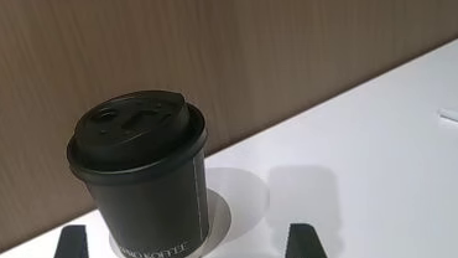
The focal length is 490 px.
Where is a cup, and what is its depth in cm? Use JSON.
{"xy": [142, 168], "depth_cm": 27.3}
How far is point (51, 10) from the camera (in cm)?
33.6
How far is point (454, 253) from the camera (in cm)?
29.2
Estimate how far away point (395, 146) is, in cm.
39.7
